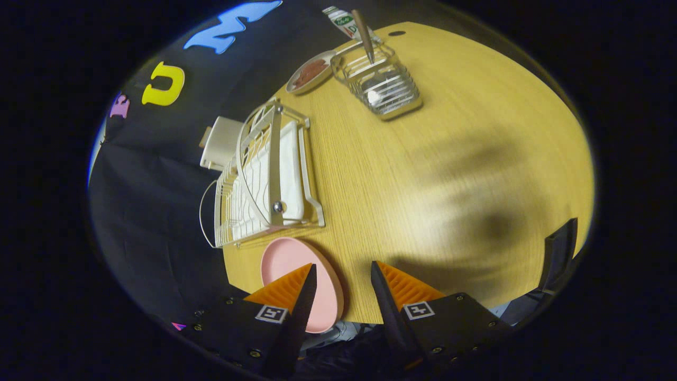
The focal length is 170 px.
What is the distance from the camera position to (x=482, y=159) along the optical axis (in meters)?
0.127

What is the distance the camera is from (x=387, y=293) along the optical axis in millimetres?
89

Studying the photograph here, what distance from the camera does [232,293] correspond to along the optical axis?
29.36 inches

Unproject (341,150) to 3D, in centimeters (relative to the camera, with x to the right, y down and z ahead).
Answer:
(-0.3, -8.2, 25.3)

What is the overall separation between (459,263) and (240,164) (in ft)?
0.847

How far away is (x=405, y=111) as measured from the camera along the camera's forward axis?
186mm

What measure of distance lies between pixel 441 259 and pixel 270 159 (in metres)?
0.249

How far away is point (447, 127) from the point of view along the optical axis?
6.10 inches

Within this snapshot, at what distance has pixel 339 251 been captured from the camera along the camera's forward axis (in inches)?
8.56

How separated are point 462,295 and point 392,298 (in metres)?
0.042

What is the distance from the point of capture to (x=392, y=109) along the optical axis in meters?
0.185

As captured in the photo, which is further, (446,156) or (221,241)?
(221,241)

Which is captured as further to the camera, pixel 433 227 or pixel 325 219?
pixel 325 219

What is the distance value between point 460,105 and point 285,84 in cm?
65.0

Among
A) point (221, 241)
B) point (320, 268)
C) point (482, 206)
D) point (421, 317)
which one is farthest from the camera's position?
point (221, 241)

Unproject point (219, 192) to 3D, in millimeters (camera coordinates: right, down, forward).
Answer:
(-408, -17, 465)

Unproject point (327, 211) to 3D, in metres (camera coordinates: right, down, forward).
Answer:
(-0.023, 0.024, 0.246)

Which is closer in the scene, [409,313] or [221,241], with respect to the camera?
[409,313]

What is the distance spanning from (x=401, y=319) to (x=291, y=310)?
5.7 centimetres

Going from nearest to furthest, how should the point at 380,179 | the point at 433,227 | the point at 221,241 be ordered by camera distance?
the point at 433,227 < the point at 380,179 < the point at 221,241

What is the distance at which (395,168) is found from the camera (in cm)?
19.1

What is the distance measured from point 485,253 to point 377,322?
0.153 m

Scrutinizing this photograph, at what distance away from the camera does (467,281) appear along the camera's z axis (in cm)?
11.2
